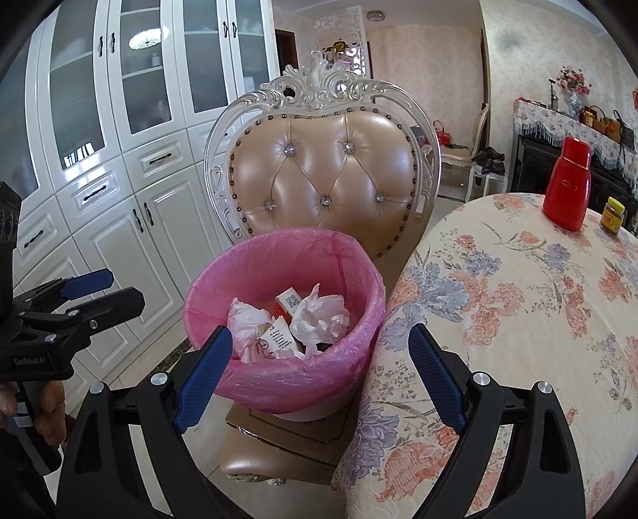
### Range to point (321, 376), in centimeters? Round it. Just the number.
20

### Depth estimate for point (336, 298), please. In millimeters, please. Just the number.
323

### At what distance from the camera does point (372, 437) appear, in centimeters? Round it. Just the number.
17

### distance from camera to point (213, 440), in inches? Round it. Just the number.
28

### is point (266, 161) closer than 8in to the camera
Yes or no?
No

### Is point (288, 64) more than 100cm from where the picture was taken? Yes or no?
Yes

